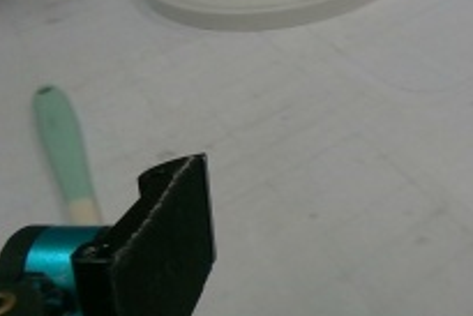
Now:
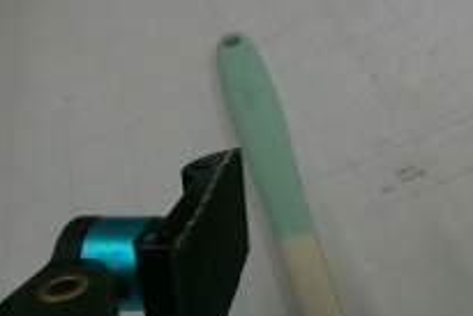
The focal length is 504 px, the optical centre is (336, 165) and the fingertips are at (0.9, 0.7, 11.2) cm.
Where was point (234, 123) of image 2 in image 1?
[43, 142]
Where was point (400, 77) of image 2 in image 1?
[168, 99]
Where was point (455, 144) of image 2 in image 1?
[199, 134]
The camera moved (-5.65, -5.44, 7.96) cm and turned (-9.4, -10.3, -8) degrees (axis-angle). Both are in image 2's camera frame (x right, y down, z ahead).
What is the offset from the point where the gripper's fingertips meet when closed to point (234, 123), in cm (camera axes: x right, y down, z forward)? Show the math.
Match in image 1: (43, 142)
Lens distortion: small
With the camera's turn undone = (43, 142) rotated by (9.4, 10.3, 8) degrees = (159, 30)
Disparity in y = 30 - 123 = -93 px
Pixels from centre = 30 - 165 = -135 px
Depth = (focal length * move down - pixels from centre * move ahead) / disparity = (504 * (-5.44) - (-135) * 7.96) / (-93) = (-2741.76 - (-1074.6)) / (-93) = -1667.16 / (-93) = 17.9 cm
Right of the camera = (x - centre x) * depth / focal length = (234 - 336) * 17.9 / 504 = -3.6 cm
Down from the camera = (y - centre y) * depth / focal length = (123 - 165) * 17.9 / 504 = -1.5 cm
From the fingertips = (right, down, depth) - fingertips = (-3.6, -1.5, 17.9) - (0.9, 0.7, 11.2) = (-4.5, -2.2, 6.7) cm
Between the fingers? no
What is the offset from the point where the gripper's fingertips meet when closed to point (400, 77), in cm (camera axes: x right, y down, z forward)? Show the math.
Match in image 1: (168, 99)
Lens distortion: small
With the camera's turn undone = (168, 99) rotated by (9.4, 10.3, 8) degrees = (276, 0)
Disparity in x = 276 - 400 = -124 px
Pixels from centre = 276 - 336 = -60 px
Depth = (focal length * move right - pixels from centre * move ahead) / disparity = (504 * (-5.65) - (-60) * 7.96) / (-124) = (-2847.6 - (-477.6)) / (-124) = -2370 / (-124) = 19.1 cm
Right of the camera = (x - centre x) * depth / focal length = (400 - 336) * 19.1 / 504 = 2.4 cm
Down from the camera = (y - centre y) * depth / focal length = (77 - 165) * 19.1 / 504 = -3.3 cm
From the fingertips = (right, down, depth) - fingertips = (2.4, -3.3, 19.1) - (0.9, 0.7, 11.2) = (1.5, -4.0, 7.9) cm
Between the fingers? no
